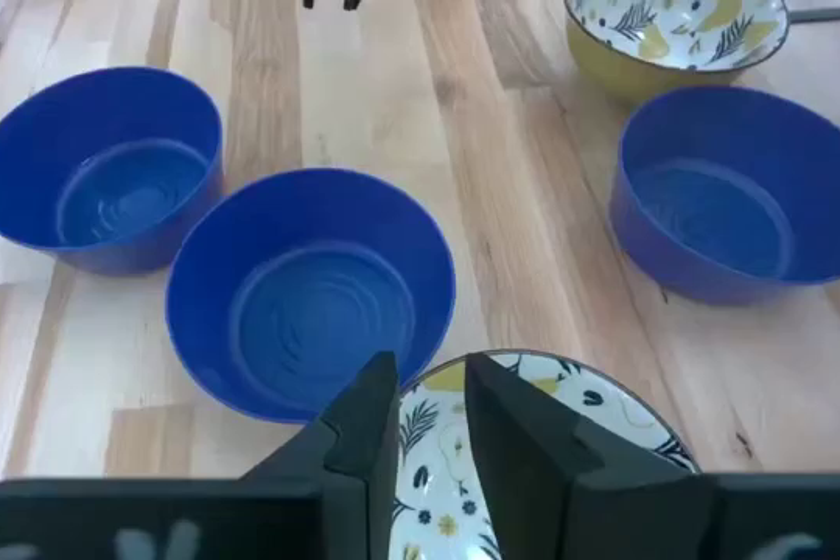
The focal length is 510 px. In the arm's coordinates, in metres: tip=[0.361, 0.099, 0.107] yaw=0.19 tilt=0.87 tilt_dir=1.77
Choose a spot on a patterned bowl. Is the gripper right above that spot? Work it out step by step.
Patterned bowl: at (441, 526)
Going straight down, the gripper lands at: (414, 450)
Error right in the picture ≈ 0.011 m
Error up in the picture ≈ -0.024 m
Picture right, in the arm's axes = (cos(yaw), sin(yaw)) = (cos(0.19), sin(0.19)) = (0.982, 0.189)
Picture up, in the arm's axes = (-sin(yaw), cos(yaw)) = (-0.189, 0.982)
Move = error right × picture right + error up × picture up = 0.011 × (0.982, 0.189) + (-0.024) × (-0.189, 0.982) = (0.015, -0.021) m
Goal = tip + move = (0.361, 0.099) + (0.015, -0.021) = (0.376, 0.078) m
Length of the move = √(0.015² + (-0.021)²) = 0.026 m
Lined up (within 0.02 m)? 0.026 ≥ 0.02, so no
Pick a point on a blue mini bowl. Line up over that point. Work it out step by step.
Blue mini bowl: at (745, 201)
Going straight down, the gripper lands at: (414, 450)
Error right in the picture ≈ 0.184 m
Error up in the picture ≈ 0.136 m
Picture right, in the arm's axes = (cos(yaw), sin(yaw)) = (cos(0.19), sin(0.19)) = (0.982, 0.189)
Picture up, in the arm's axes = (-sin(yaw), cos(yaw)) = (-0.189, 0.982)
Move = error right × picture right + error up × picture up = 0.184 × (0.982, 0.189) + 0.136 × (-0.189, 0.982) = (0.155, 0.168) m
Goal = tip + move = (0.361, 0.099) + (0.155, 0.168) = (0.516, 0.267) m
Length of the move = √(0.155² + 0.168²) = 0.229 m
Lined up before moving (within 0.02 m)? 0.229 ≥ 0.02, so no
